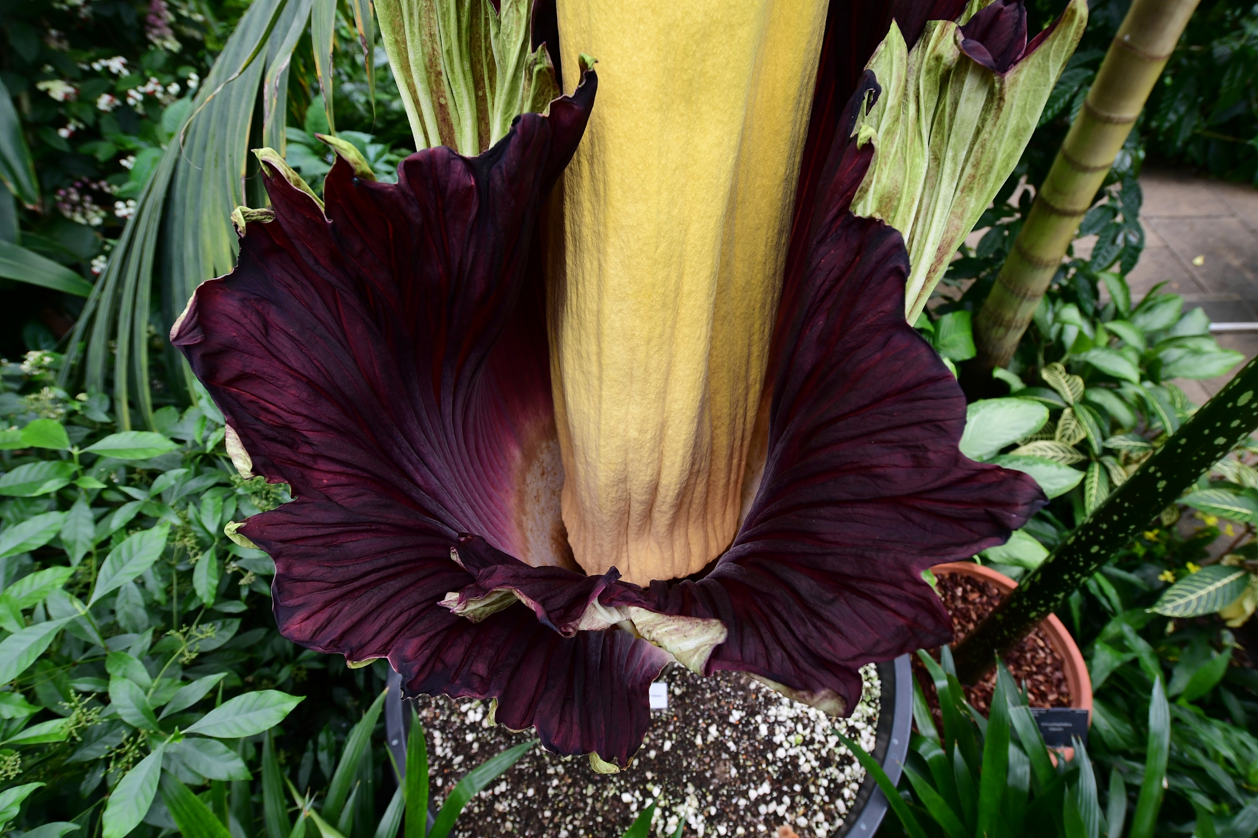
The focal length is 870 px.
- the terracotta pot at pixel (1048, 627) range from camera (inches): 47.7
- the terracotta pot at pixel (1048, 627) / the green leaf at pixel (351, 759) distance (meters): 0.923
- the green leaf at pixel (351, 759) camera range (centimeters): 89.9
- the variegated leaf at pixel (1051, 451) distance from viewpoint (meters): 1.355
